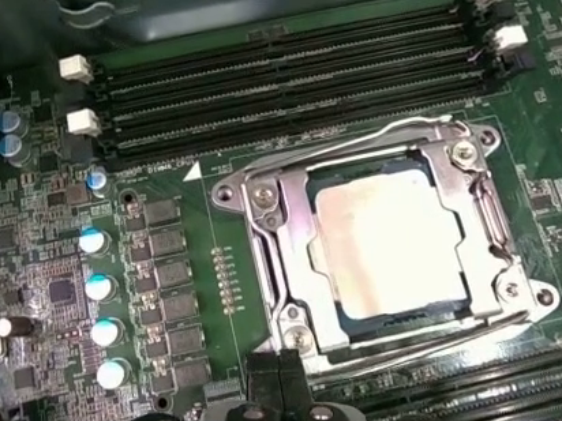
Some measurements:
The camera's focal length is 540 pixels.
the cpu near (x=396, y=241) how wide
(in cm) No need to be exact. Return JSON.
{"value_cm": 5}
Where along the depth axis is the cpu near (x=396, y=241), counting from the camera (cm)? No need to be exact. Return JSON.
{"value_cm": 17}
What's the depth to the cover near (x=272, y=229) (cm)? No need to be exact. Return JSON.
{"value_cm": 18}
